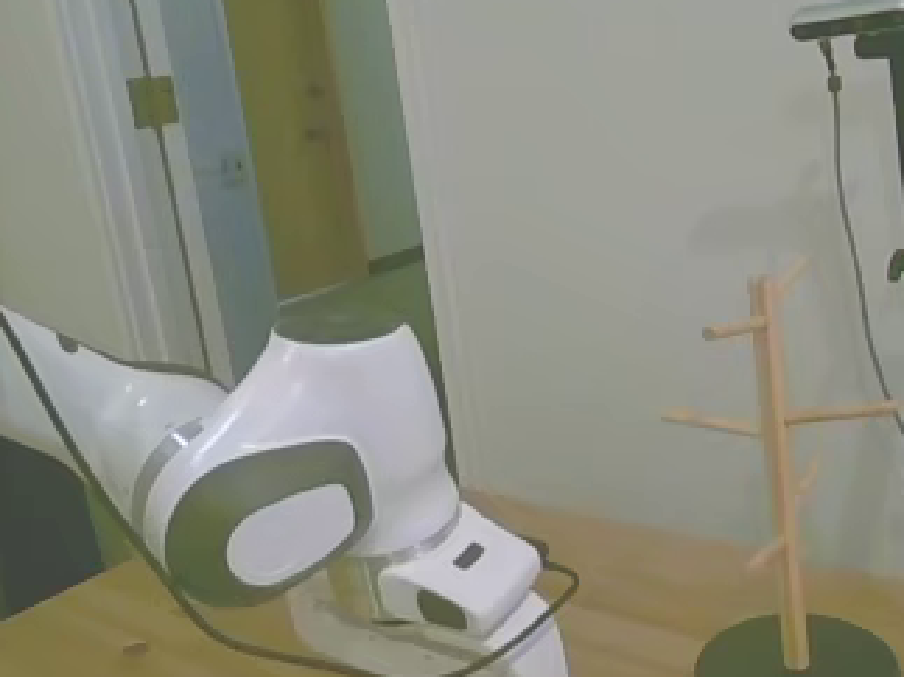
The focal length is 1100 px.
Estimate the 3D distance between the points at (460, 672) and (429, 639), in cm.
2.7
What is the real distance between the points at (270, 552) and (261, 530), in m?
0.01
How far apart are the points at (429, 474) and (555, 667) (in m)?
0.14
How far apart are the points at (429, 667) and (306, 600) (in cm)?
9.9
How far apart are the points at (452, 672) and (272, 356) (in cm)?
22.7
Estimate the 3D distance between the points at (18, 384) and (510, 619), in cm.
29.5
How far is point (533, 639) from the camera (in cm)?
62.3
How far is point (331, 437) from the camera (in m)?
0.57
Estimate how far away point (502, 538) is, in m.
0.64
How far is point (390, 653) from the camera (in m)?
0.69
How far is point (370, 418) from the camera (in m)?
0.58
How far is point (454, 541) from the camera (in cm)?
63.5
